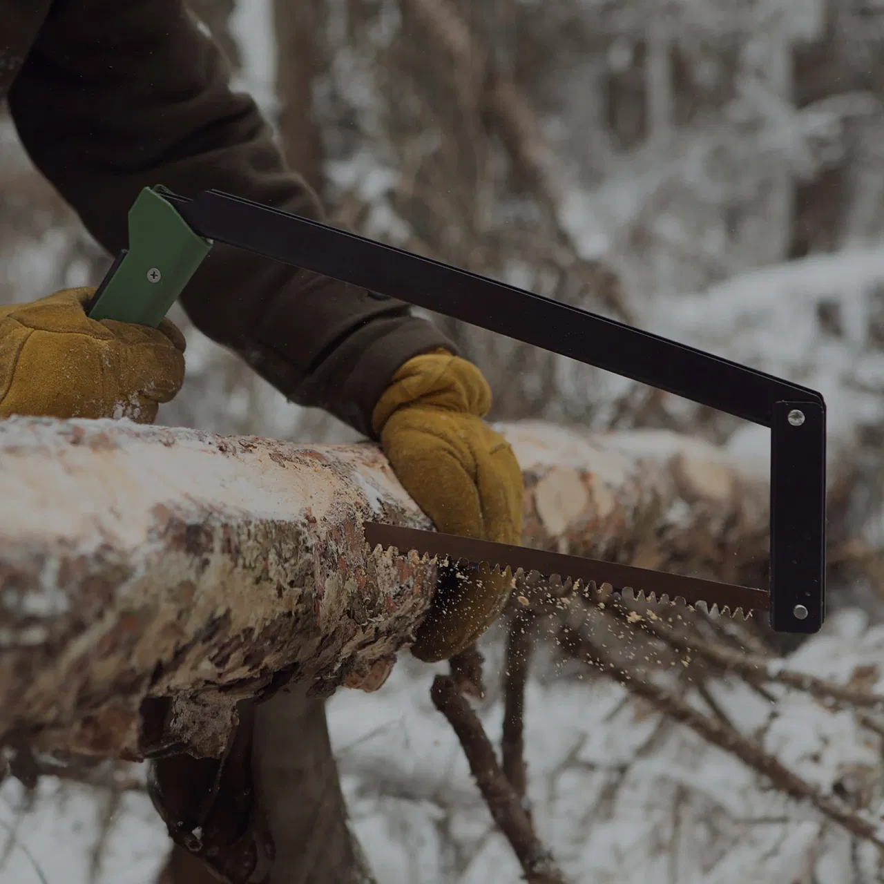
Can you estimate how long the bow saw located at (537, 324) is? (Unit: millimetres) 539 mm
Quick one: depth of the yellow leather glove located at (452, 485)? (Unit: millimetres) 1104 mm
